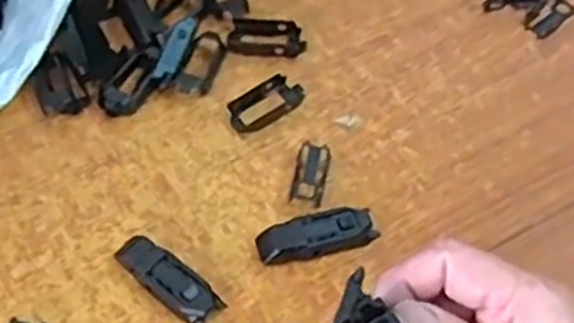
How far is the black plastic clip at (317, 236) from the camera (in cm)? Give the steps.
Endpoints: (256, 250), (373, 221)
Physical span ≈ 6.8 cm
Apparent span = sqrt((373 - 256)^2 + (250 - 221)^2) = 121 px
Focal length ≈ 830 px
Depth = focal length * physical span / apparent span = 830 * 6.8 / 121 = 46.6 cm
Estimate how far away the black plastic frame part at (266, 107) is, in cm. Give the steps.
Endpoints: (231, 125), (298, 84)
Physical span ≈ 4.9 cm
Apparent span = sqrt((298 - 231)^2 + (125 - 84)^2) = 79 px
Depth = focal length * physical span / apparent span = 830 * 4.9 / 79 = 51.5 cm
